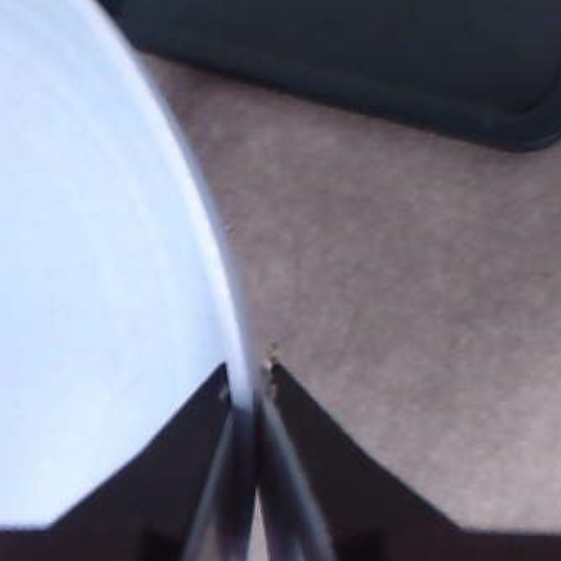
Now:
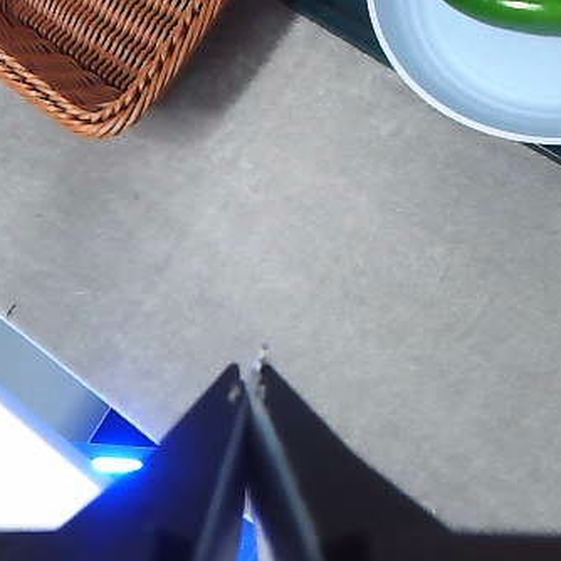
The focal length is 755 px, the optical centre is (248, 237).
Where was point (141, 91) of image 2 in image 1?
out of view
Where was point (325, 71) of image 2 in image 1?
hidden
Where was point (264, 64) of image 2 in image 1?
hidden
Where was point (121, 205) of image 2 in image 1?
out of view
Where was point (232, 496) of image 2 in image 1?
on the gripper
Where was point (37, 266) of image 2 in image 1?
out of view
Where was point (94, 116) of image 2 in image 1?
out of view
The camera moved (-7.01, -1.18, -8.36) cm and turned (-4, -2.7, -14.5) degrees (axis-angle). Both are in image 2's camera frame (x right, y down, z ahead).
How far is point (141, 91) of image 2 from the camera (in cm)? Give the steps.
Same point in image 1: out of view, so can't triangulate
Estimated depth ≈ 40.1 cm
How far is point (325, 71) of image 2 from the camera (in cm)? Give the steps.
Same point in image 1: hidden, so can't triangulate
Estimated depth ≈ 42.6 cm
